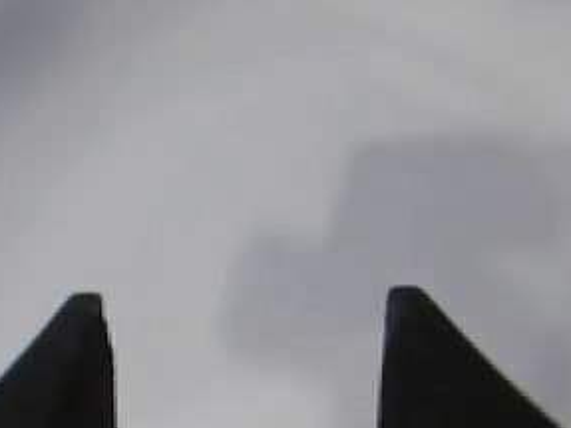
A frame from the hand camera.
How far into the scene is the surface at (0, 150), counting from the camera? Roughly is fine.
0.25m
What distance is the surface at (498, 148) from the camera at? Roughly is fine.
0.22m
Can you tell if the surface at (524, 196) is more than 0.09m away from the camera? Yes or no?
Yes
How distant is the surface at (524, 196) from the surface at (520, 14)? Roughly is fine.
0.05m
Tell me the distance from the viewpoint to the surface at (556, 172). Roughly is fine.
0.22m
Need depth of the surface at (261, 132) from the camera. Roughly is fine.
0.23m
